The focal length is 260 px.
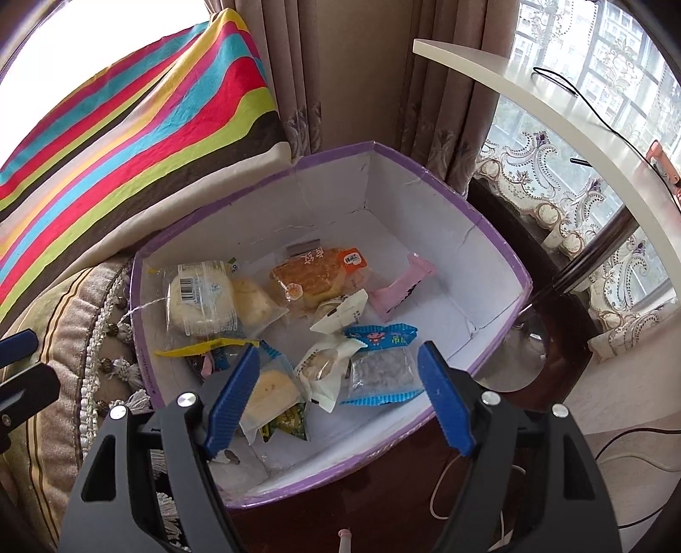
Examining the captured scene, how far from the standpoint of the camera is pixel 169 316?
190mm

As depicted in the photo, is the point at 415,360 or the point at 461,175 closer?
the point at 415,360

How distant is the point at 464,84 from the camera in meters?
0.45

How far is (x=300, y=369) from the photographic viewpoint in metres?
0.24

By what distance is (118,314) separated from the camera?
161 mm

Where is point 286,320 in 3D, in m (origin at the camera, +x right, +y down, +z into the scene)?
(-0.057, 0.044, 0.274)

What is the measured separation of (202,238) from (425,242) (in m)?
0.26

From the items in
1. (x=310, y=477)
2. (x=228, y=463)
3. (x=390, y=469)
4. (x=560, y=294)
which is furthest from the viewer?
(x=390, y=469)

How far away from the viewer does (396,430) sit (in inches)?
5.81

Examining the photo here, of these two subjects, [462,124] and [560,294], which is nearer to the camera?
[560,294]

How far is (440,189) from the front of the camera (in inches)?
9.92

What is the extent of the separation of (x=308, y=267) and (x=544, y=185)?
928 millimetres

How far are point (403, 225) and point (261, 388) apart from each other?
0.837 feet

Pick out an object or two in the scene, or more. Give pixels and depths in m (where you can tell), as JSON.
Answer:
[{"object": "purple-rimmed white box", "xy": [451, 187]}, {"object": "dark wooden stand", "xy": [383, 502], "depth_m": 0.577}, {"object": "round pale cake", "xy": [200, 298], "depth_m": 0.209}, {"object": "white curved shelf", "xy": [553, 111]}, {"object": "blue-edged pack", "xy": [381, 366], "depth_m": 0.238}, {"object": "pink wrapper", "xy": [400, 289], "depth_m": 0.291}]

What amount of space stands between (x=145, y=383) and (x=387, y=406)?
8.76 inches

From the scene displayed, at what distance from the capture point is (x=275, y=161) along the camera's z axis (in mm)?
225

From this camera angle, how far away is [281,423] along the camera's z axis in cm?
22.1

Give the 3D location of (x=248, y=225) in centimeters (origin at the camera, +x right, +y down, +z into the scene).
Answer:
(-10.6, -6.3, 28.8)
